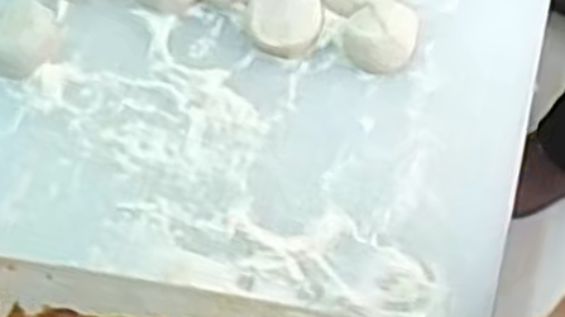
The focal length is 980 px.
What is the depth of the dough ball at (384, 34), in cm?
56.5
